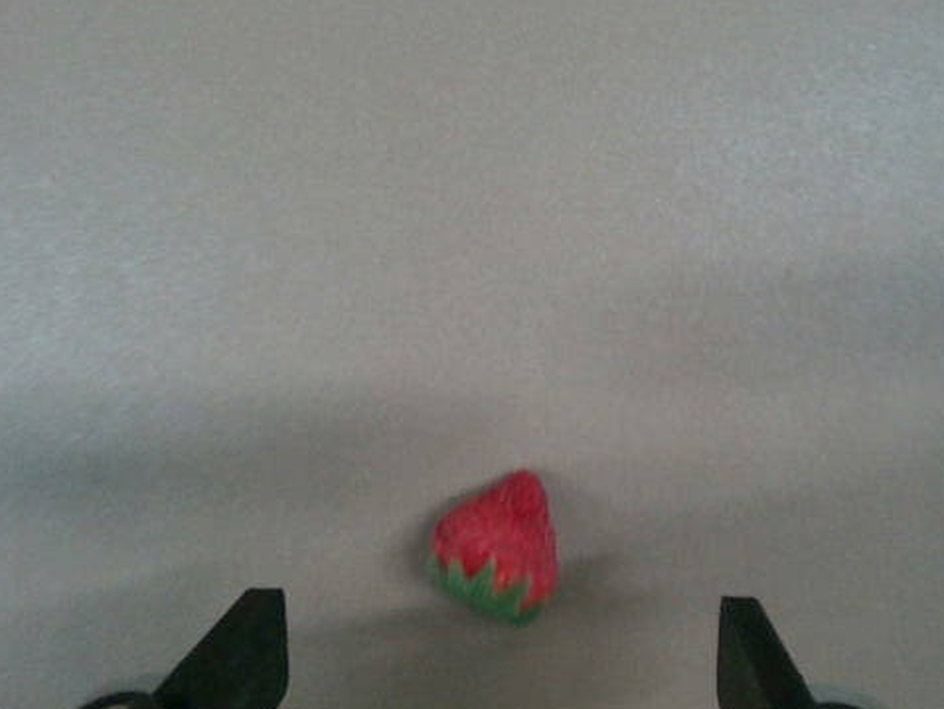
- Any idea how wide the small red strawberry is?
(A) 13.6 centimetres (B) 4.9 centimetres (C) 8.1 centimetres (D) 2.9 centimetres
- D
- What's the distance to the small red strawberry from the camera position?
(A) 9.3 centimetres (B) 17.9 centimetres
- B
